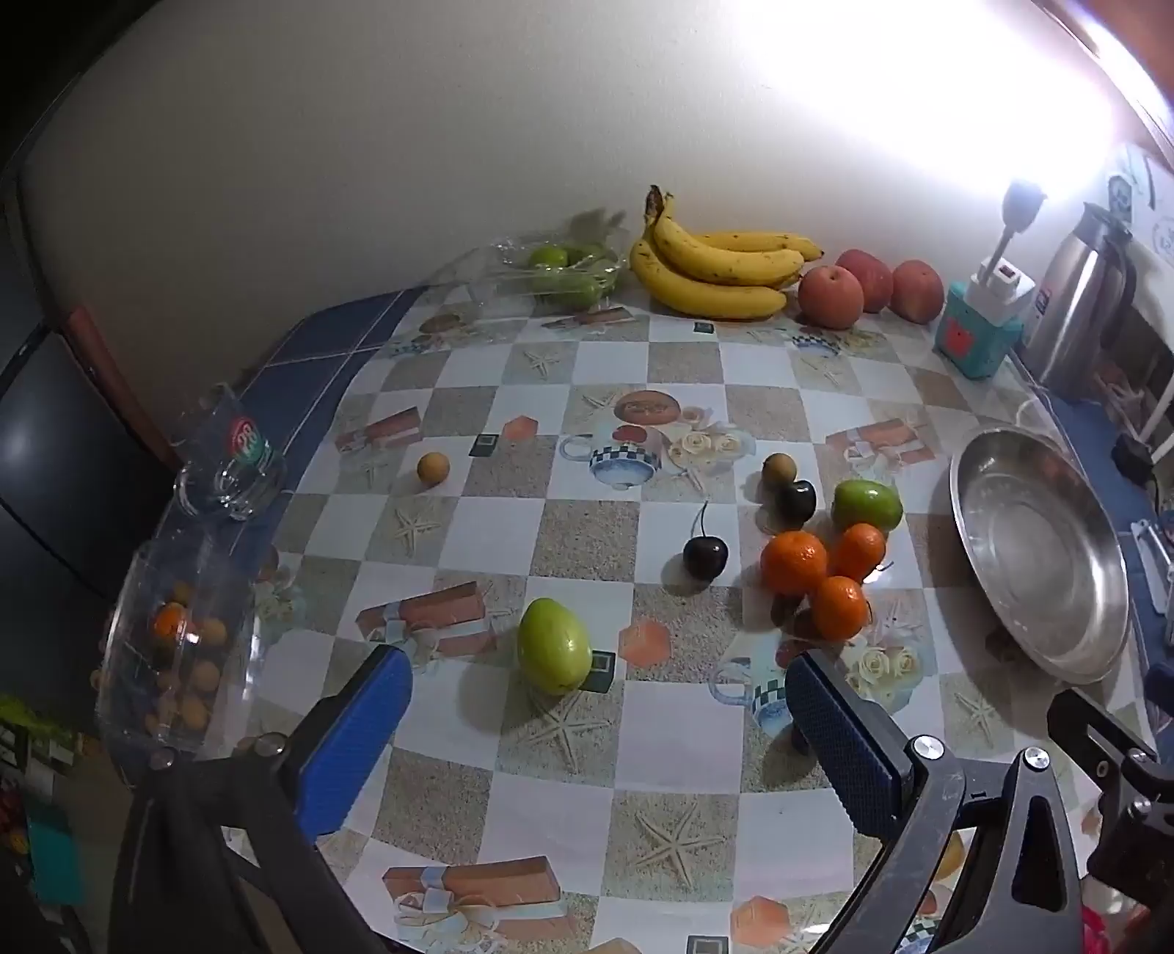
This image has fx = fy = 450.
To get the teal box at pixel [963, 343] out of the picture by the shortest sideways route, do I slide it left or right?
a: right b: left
a
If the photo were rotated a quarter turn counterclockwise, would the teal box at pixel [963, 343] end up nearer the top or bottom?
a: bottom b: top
b
